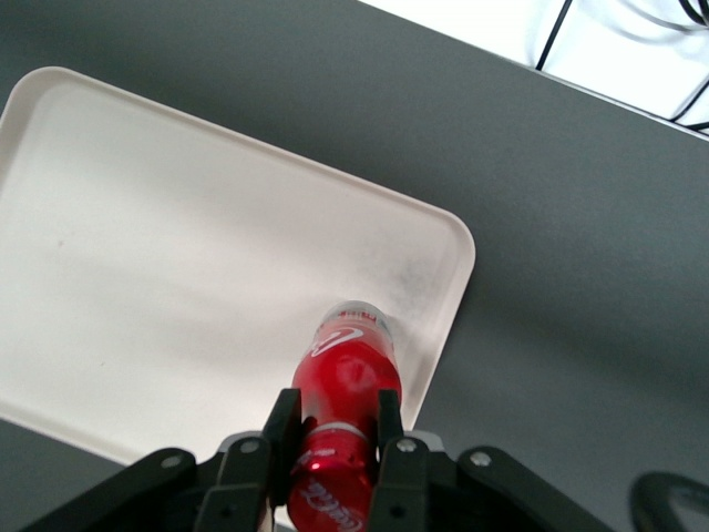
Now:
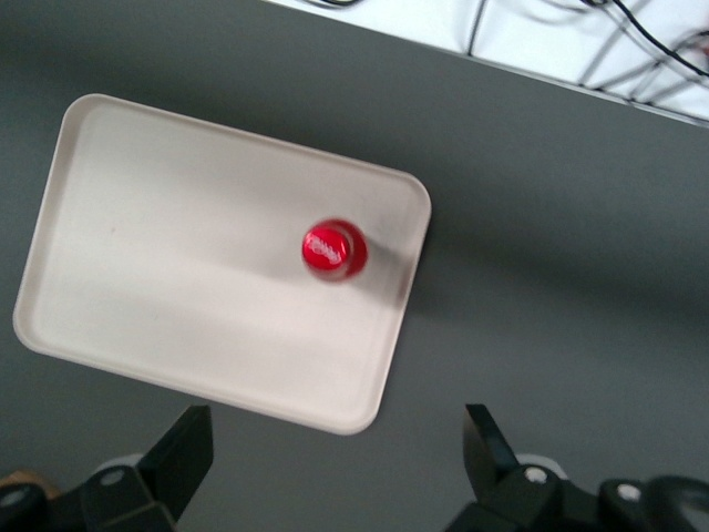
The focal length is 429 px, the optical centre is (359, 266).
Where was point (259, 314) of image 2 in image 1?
[238, 371]
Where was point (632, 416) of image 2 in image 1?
out of view
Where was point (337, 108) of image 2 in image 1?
[366, 117]
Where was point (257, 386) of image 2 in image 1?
hidden
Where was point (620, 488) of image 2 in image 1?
on the gripper
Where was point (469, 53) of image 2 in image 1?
[538, 66]
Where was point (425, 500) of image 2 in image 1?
out of view
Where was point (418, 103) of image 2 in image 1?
[469, 122]
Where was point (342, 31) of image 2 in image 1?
[382, 23]
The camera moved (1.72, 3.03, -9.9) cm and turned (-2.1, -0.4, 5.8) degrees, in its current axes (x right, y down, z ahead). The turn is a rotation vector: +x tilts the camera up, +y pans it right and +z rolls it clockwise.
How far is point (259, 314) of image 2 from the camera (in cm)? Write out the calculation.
Same point in image 1: (238, 371)
Lens distortion: small
With the camera's turn undone = (238, 371) rotated by (2.1, 0.4, -5.8) degrees = (253, 366)
Parallax in y = 366 − 314 = 52 px
Pixels from centre = 366 − 266 = 100 px
Depth = (focal length × move down − pixels from centre × move ahead) ÷ parallax = (429 × 3.03 − 100 × (-9.9)) ÷ 52 = (1299.87 − (-990)) ÷ 52 = 2289.87 ÷ 52 = 44.0 cm
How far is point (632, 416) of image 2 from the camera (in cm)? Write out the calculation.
Same point in image 1: out of view, so can't triangulate
Depth ≈ 43.9 cm
